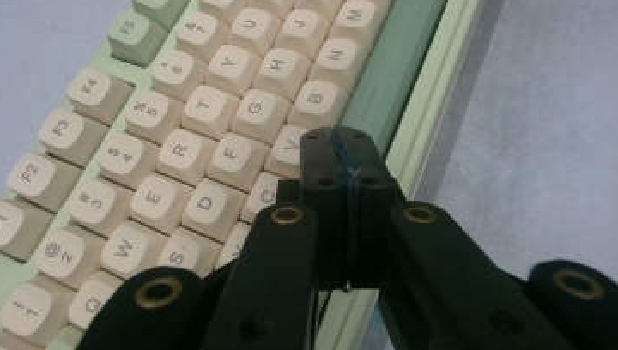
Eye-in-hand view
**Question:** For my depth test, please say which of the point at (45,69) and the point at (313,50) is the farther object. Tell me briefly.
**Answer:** The point at (45,69), I'd say.

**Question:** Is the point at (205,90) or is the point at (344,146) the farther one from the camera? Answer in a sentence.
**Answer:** The point at (205,90) is further.

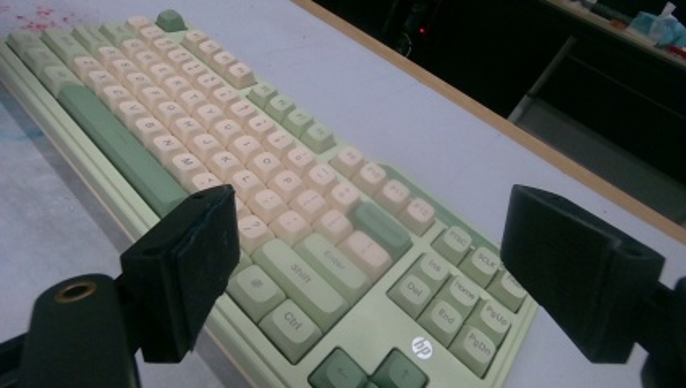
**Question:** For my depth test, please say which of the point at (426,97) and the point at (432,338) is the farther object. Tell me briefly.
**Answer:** The point at (426,97), I'd say.

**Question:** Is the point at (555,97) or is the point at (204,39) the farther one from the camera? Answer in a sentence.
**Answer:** The point at (555,97) is further.

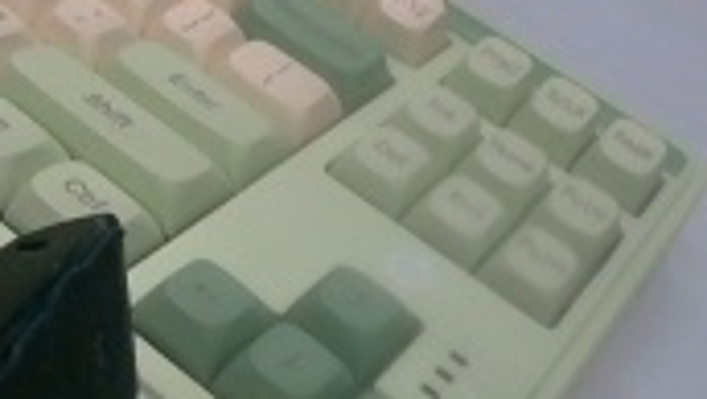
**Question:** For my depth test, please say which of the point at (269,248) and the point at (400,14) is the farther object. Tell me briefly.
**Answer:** The point at (400,14), I'd say.

